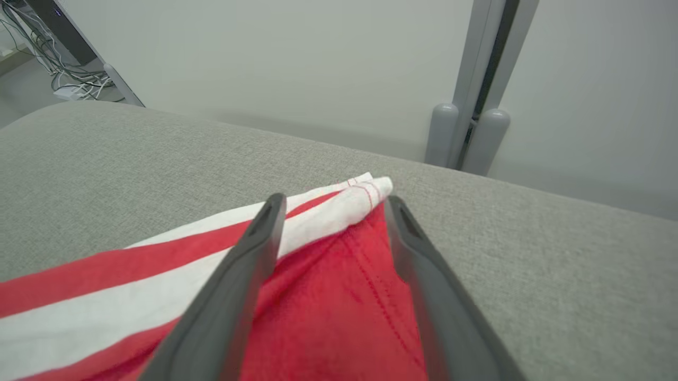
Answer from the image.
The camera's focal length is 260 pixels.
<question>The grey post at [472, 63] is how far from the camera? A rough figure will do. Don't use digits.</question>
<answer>Three hundred fifty-one millimetres.</answer>
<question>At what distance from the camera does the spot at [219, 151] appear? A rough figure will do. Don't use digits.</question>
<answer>Two hundred thirty millimetres.</answer>
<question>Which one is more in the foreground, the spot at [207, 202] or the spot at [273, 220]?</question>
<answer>The spot at [273, 220].</answer>
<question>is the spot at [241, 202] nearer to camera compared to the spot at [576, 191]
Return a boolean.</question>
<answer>True</answer>
